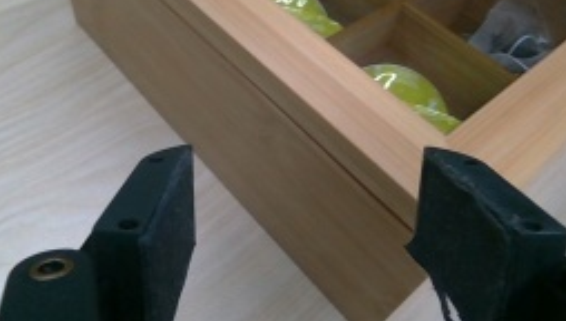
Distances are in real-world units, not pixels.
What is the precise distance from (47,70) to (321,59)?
0.168 m

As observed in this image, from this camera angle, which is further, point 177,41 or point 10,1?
point 10,1

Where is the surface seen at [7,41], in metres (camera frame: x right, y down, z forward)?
(-0.150, -0.065, 0.258)

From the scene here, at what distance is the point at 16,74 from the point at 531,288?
25.4cm

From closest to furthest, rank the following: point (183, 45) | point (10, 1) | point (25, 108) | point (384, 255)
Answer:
point (384, 255)
point (183, 45)
point (25, 108)
point (10, 1)

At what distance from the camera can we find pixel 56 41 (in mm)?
263

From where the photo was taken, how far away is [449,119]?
0.184m

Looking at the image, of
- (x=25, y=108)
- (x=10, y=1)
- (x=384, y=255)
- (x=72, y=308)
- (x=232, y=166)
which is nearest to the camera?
(x=72, y=308)

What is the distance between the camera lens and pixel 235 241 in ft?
0.675

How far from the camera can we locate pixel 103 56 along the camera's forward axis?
0.260 meters

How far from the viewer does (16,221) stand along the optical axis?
7.82 inches

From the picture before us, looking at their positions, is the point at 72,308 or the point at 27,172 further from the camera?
the point at 27,172

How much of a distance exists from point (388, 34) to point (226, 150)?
82mm

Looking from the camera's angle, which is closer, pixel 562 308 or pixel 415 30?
pixel 562 308

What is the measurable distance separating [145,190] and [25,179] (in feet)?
0.513

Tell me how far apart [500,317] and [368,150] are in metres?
0.064

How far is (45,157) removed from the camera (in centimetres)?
21.9

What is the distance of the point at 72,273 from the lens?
0.066 metres

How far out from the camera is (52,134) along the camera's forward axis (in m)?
0.226

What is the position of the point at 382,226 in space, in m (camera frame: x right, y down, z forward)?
(0.029, 0.019, 0.142)

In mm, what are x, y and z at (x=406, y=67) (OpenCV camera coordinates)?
(50, -37, 197)

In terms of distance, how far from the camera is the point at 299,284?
19.8 cm

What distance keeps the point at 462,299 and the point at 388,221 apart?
54 mm
